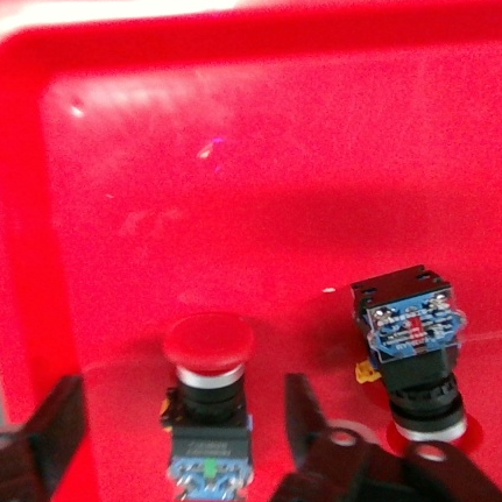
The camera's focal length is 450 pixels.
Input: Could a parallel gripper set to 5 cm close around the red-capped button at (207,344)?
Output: Yep.
